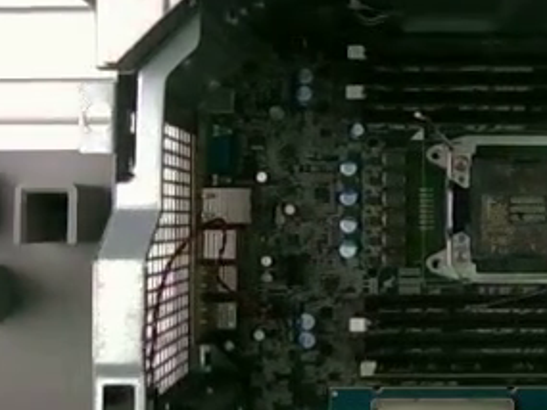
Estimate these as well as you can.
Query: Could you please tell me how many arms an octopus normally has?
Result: An octopus normally has eight arms.
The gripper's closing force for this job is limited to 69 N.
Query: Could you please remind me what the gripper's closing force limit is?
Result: The gripper's closing force is limited to 69 N.
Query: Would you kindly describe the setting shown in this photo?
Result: It is the inside of an open computer case with its electronics exposed.
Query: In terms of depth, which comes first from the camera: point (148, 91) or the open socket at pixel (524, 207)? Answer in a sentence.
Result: Checking point (148, 91) against the open socket at pixel (524, 207), the one with less depth is point (148, 91).
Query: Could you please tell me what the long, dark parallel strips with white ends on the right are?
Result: Memory (RAM) slots
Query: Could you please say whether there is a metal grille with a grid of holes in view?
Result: Yes, there is.
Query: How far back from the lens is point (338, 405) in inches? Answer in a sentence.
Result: Looking through the camera, point (338, 405) is about 6.0 in away.
